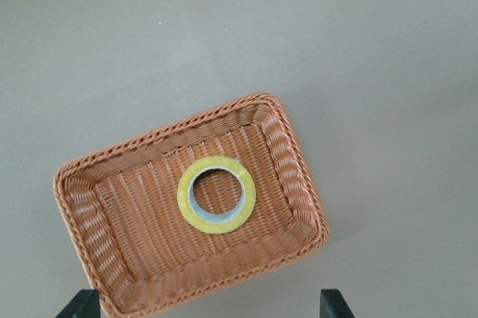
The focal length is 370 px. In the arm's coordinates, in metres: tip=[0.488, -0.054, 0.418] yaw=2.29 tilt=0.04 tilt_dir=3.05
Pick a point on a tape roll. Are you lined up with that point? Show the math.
Tape roll: at (213, 224)
Spot straight below the gripper: (221, 180)
Error right in the picture ≈ -0.011 m
Error up in the picture ≈ -0.055 m
Picture right, in the arm's axes = (cos(yaw), sin(yaw)) = (cos(2.29), sin(2.29)) = (-0.659, 0.752)
Picture up, in the arm's axes = (-sin(yaw), cos(yaw)) = (-0.752, -0.659)
Move = error right × picture right + error up × picture up = -0.011 × (-0.659, 0.752) + (-0.055) × (-0.752, -0.659) = (0.049, 0.028) m
New position = tip + move = (0.488, -0.054) + (0.049, 0.028) = (0.537, -0.026) m
Length of the move = √(0.049² + 0.028²) = 0.056 m
Lined up (within 0.02 m)? 0.056 ≥ 0.02, so no
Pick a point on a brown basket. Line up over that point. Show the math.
Brown basket: at (149, 262)
Spot straight below the gripper: (221, 180)
Error right in the picture ≈ -0.114 m
Error up in the picture ≈ -0.125 m
Picture right, in the arm's axes = (cos(yaw), sin(yaw)) = (cos(2.29), sin(2.29)) = (-0.659, 0.752)
Picture up, in the arm's axes = (-sin(yaw), cos(yaw)) = (-0.752, -0.659)
Move = error right × picture right + error up × picture up = -0.114 × (-0.659, 0.752) + (-0.125) × (-0.752, -0.659) = (0.169, -0.003) m
New position = tip + move = (0.488, -0.054) + (0.169, -0.003) = (0.657, -0.057) m
Length of the move = √(0.169² + (-0.003)²) = 0.169 m
Lined up before moving (within 0.02 m)? 0.169 ≥ 0.02, so no
